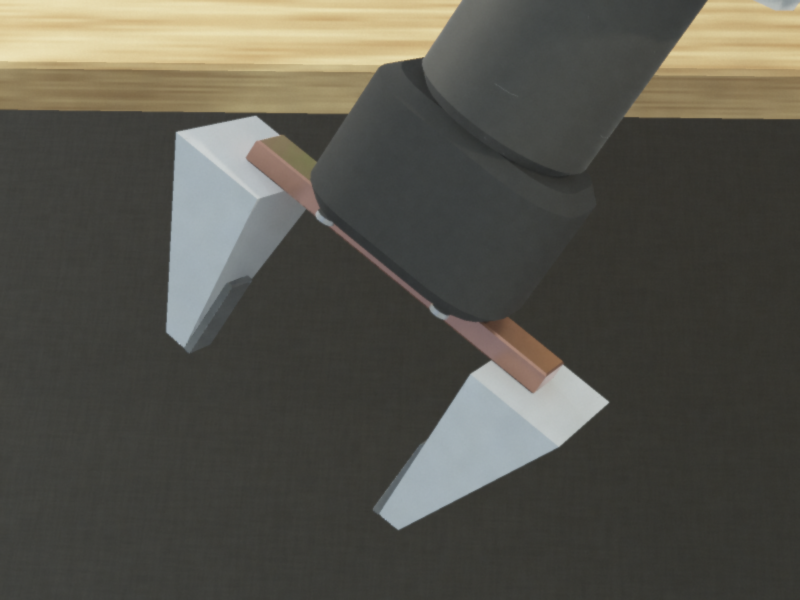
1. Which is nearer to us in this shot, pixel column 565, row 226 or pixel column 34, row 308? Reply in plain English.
Pretty sure it's pixel column 565, row 226.
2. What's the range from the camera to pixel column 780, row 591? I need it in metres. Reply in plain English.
It's roughly 1.30 m from the lens.
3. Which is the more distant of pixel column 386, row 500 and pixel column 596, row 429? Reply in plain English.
Pixel column 596, row 429 lies farther out.
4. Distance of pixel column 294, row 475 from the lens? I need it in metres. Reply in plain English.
I'd estimate 1.37 m.
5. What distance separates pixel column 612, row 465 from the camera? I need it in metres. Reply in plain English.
Pixel column 612, row 465 sits about 1.36 m away.
